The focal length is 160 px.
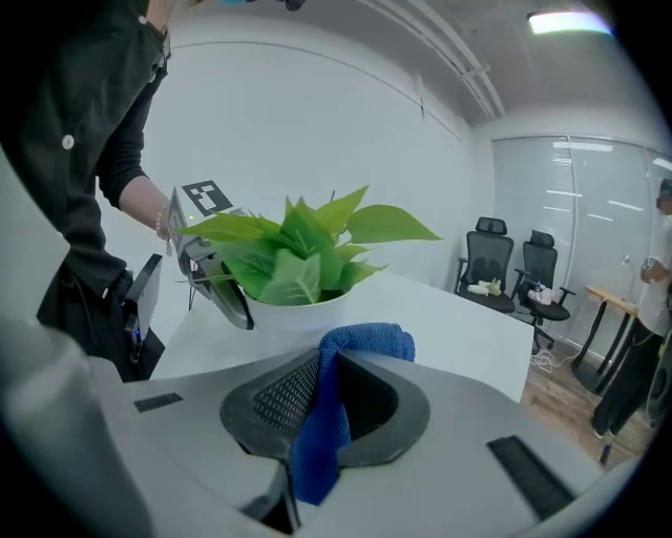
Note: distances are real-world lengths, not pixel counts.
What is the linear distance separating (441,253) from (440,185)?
699 mm

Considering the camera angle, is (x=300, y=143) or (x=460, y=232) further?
(x=460, y=232)

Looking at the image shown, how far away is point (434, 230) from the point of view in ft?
4.453

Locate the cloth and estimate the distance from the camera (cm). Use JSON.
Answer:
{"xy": [362, 342], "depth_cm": 10.4}

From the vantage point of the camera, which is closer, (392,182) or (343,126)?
(343,126)

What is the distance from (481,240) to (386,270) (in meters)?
1.201

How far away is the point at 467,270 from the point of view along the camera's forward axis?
1.398 metres

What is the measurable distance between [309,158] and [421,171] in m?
0.973

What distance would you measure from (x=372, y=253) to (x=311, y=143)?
0.781 m

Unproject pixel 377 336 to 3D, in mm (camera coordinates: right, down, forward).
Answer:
(31, 48, 106)

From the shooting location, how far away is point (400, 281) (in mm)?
520

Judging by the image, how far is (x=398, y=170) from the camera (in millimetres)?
1015

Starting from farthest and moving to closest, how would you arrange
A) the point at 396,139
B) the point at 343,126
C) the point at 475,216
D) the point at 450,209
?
the point at 475,216
the point at 450,209
the point at 396,139
the point at 343,126

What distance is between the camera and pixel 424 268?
1.422 meters

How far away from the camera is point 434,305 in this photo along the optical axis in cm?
36.0

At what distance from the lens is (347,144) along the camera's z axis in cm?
81.2

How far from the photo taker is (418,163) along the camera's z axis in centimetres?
108.3

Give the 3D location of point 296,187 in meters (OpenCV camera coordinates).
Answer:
(-0.195, -0.426, 0.762)
